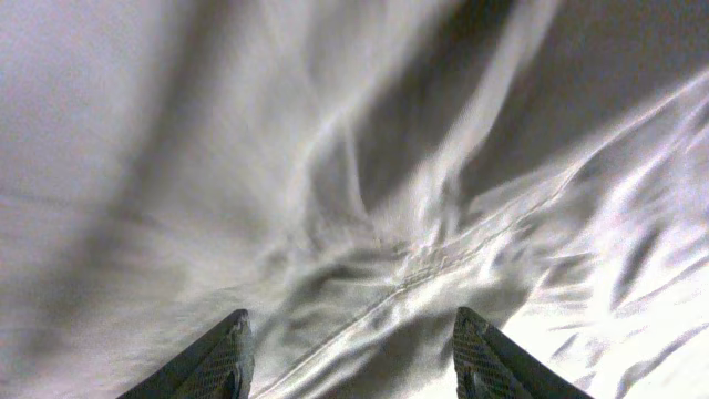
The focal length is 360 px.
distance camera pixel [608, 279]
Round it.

Around 16 cm

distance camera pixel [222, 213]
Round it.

Around 12 cm

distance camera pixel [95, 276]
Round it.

Around 12 cm

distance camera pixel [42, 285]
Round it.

Around 12 cm

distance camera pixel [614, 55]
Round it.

Around 13 cm

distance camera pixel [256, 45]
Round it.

Around 11 cm

